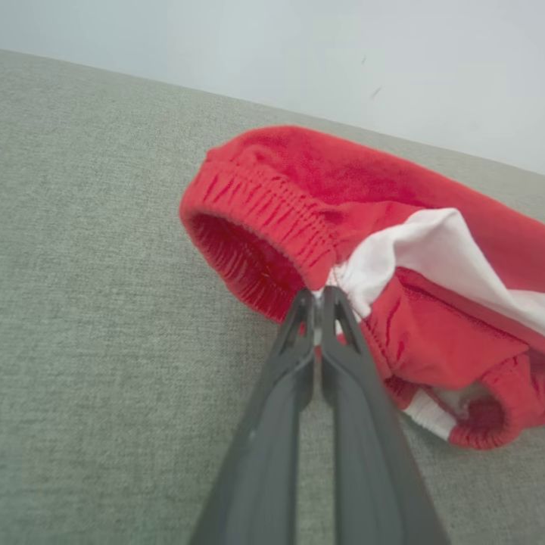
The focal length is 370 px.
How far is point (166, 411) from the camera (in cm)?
12.9
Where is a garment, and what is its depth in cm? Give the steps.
Position in the image: (536, 330)
Edge pixels: (445, 438), (531, 219)
Apparent size = √((531 - 445)² + (438 - 219)²) = 235 px
True size ≈ 9.2 cm
Depth = focal length × true size / apparent size = 370 × 9.2 / 235 = 14.5 cm
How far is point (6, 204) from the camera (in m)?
0.164
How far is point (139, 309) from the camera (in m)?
0.150
